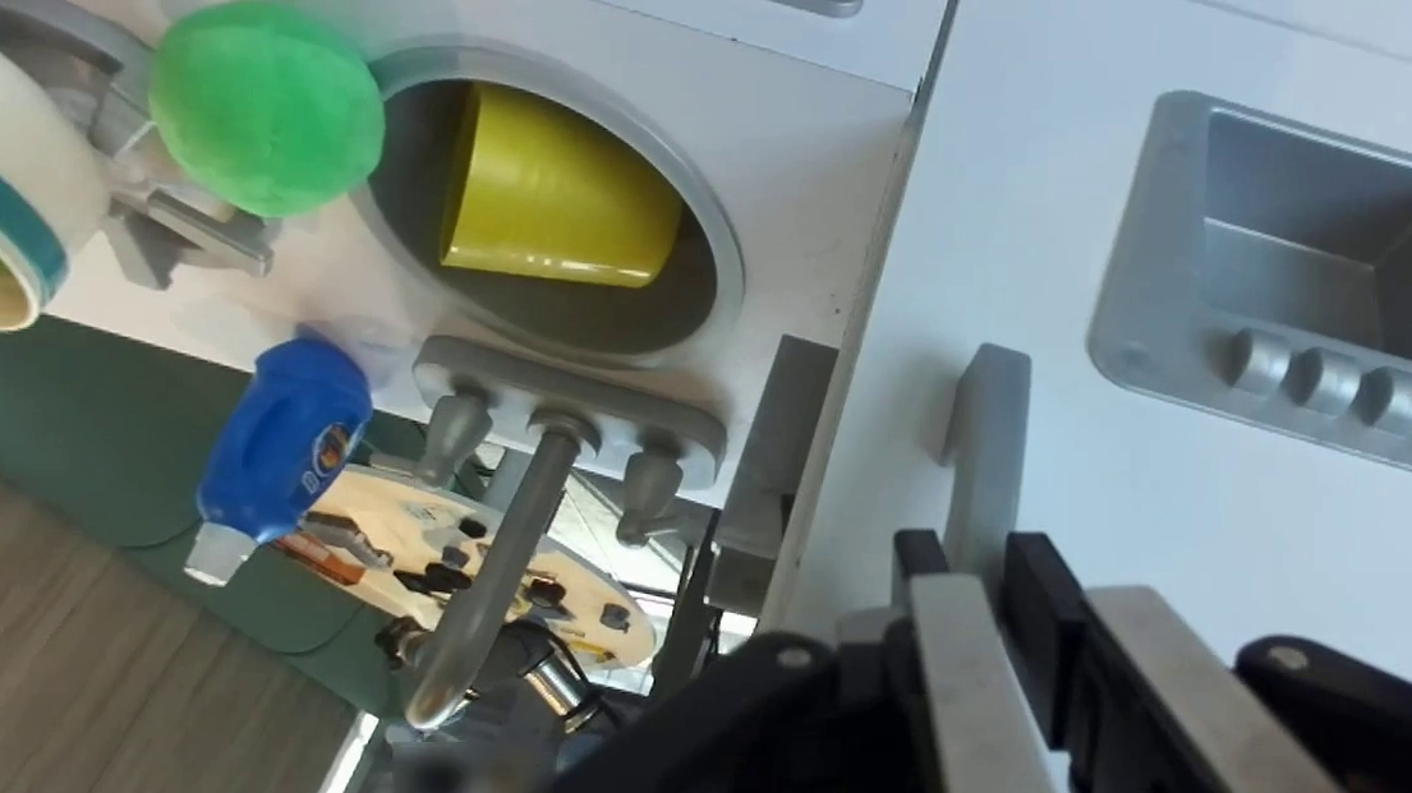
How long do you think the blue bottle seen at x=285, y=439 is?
roughly 13.3 centimetres
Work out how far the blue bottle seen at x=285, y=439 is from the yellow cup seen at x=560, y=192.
roughly 22.0 centimetres
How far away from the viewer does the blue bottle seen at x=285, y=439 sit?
roughly 46.3 centimetres
